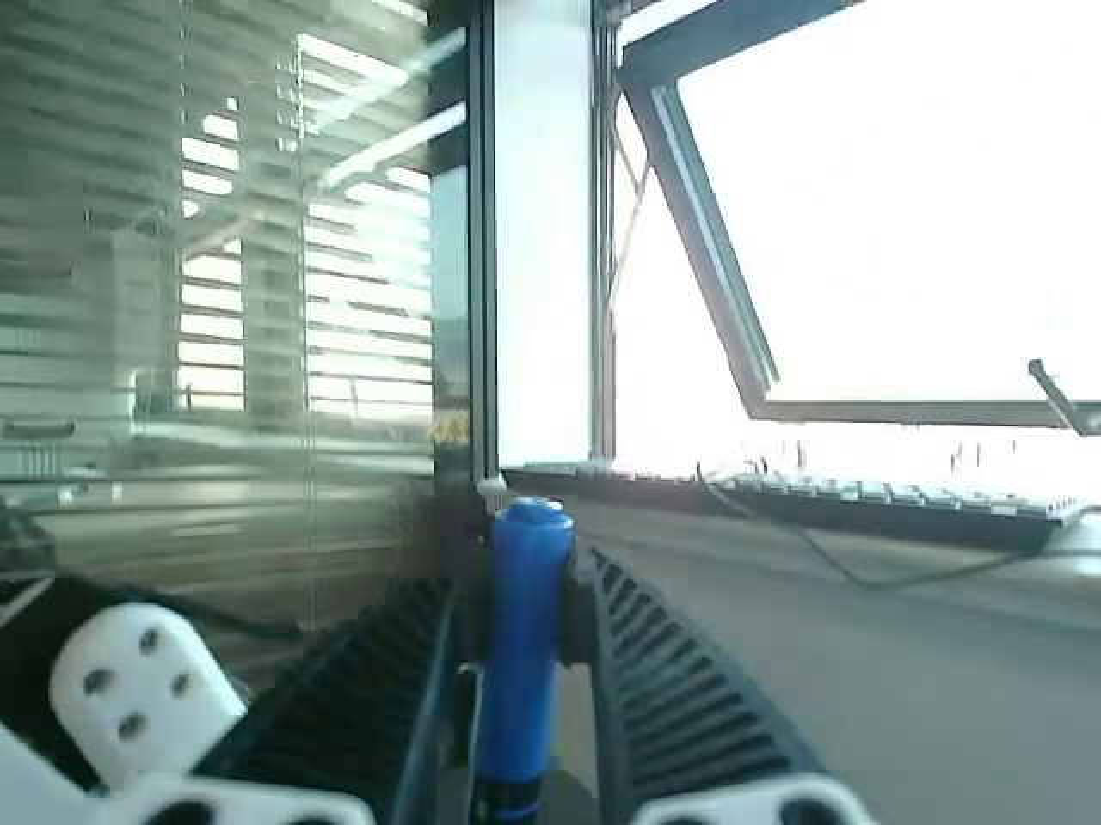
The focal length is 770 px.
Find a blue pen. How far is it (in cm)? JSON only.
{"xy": [518, 662], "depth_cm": 12.6}
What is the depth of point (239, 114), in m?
0.705
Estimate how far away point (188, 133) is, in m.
0.676
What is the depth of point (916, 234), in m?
0.859
